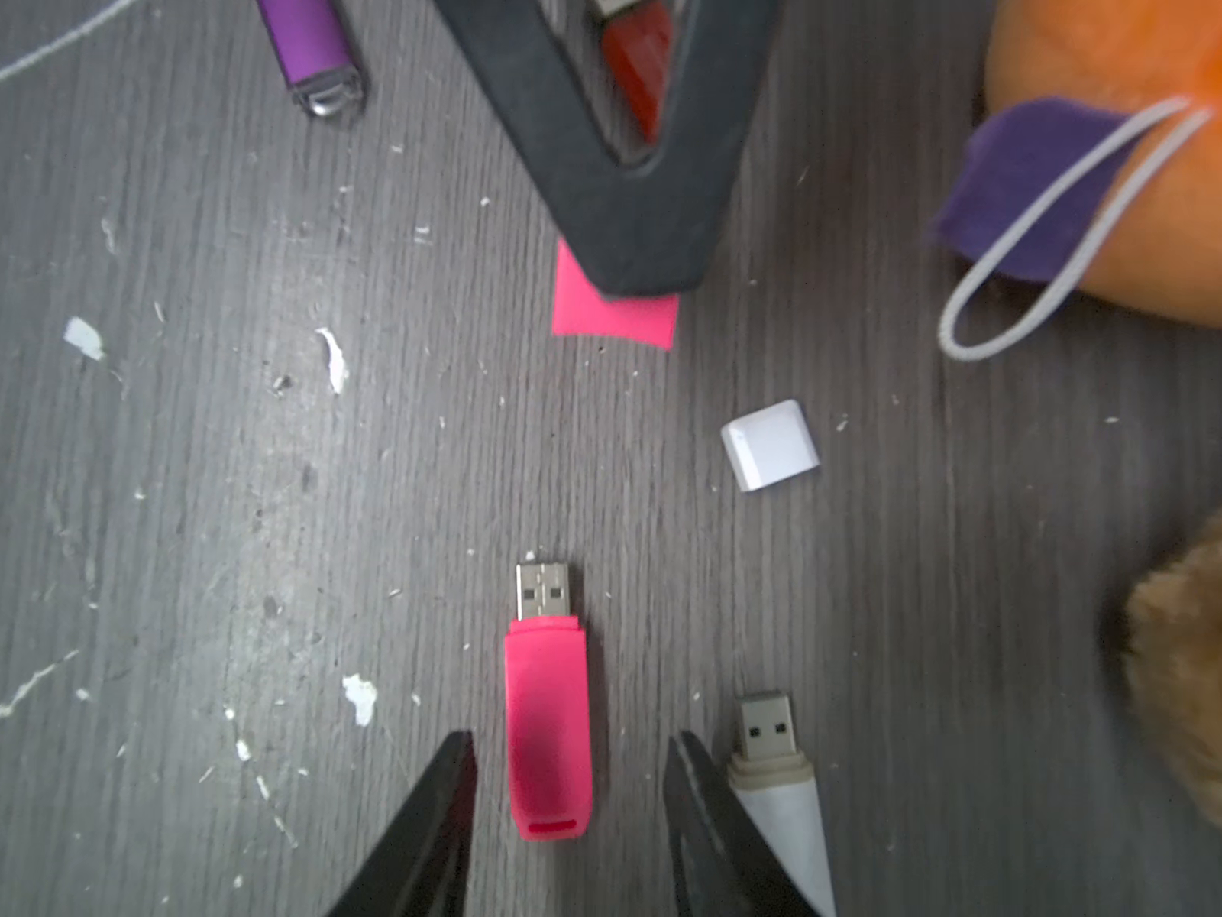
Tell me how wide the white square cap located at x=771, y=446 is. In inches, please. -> Roughly 0.8 inches
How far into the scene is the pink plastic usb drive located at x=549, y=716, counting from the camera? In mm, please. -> Roughly 110 millimeters
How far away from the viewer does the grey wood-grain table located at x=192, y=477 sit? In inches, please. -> Roughly 4.8 inches
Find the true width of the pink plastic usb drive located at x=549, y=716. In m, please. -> Roughly 0.018 meters
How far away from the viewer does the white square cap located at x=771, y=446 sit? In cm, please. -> Roughly 12.0 centimeters
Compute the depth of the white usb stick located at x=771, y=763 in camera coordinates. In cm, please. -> Roughly 11.5 centimeters
